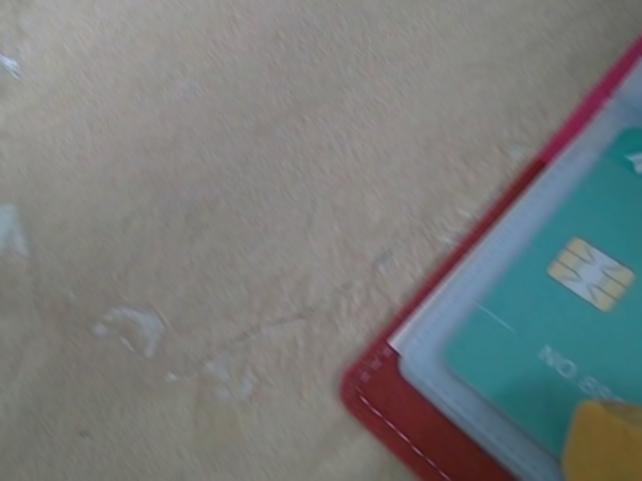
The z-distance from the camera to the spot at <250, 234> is 0.127 m.
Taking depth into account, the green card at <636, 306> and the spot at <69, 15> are 0.138 m apart.
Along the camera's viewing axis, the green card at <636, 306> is 0.108 m out.
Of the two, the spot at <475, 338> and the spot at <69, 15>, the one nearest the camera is the spot at <475, 338>.
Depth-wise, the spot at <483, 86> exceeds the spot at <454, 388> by 0.022 m.
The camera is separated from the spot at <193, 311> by 0.124 m.
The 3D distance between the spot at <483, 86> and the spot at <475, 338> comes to 0.052 m.
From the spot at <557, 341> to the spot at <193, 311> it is 0.066 m.
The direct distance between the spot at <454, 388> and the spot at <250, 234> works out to 0.048 m.
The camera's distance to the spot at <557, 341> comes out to 0.108 m.
